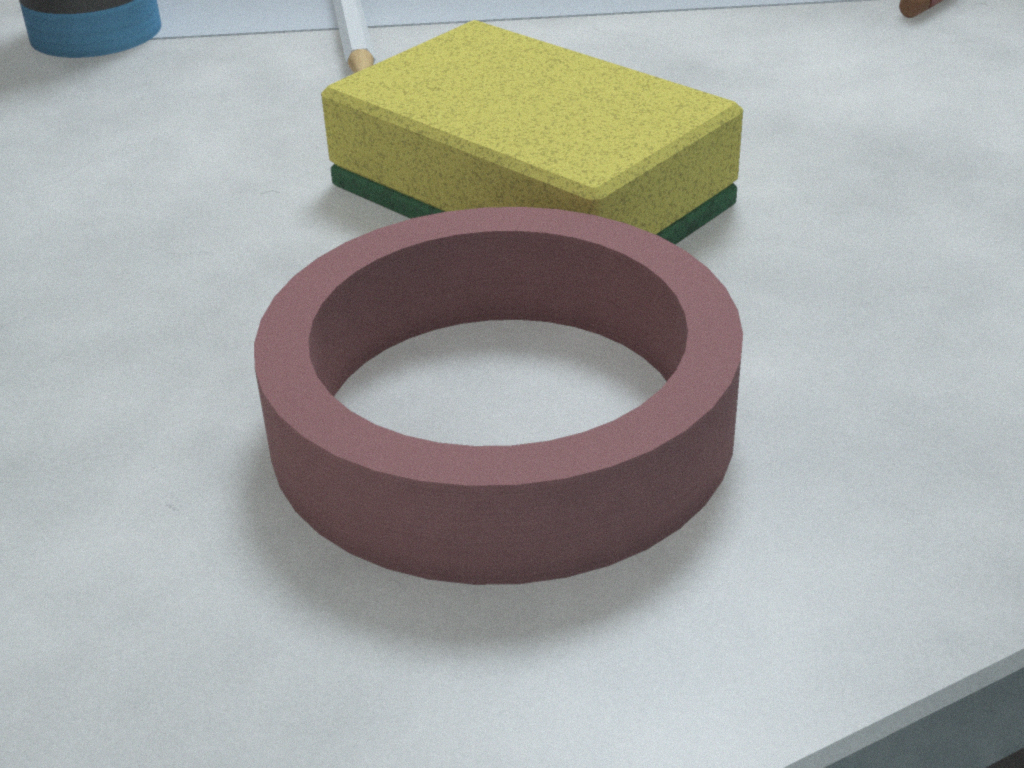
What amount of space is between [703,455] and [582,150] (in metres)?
0.099

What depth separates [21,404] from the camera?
0.298 meters

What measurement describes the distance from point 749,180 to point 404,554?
0.559ft

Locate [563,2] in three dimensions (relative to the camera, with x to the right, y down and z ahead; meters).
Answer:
(0.018, -0.133, 0.475)

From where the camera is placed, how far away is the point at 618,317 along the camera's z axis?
305 mm

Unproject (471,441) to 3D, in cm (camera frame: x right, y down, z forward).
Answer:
(-0.8, 1.2, 28.3)

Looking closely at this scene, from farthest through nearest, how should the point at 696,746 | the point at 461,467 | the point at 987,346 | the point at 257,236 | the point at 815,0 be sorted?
1. the point at 815,0
2. the point at 257,236
3. the point at 987,346
4. the point at 461,467
5. the point at 696,746

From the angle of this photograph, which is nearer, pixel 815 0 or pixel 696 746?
pixel 696 746

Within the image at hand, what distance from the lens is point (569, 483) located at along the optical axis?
9.32 inches

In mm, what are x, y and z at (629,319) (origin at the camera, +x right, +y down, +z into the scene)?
(26, -14, 303)

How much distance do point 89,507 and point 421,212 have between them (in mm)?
123

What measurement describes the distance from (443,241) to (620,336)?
45mm

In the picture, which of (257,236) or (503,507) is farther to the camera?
(257,236)

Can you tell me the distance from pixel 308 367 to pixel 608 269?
74mm

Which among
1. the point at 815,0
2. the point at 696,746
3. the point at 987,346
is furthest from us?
the point at 815,0

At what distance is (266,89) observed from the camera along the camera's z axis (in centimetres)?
42.7

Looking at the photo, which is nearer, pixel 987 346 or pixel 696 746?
pixel 696 746

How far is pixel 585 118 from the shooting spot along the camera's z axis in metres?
0.337

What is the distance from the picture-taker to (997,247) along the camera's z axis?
1.108ft

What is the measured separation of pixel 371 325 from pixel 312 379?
0.044 m

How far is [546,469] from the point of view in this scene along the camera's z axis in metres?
0.238

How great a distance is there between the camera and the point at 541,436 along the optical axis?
0.283m

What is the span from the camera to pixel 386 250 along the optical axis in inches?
11.77
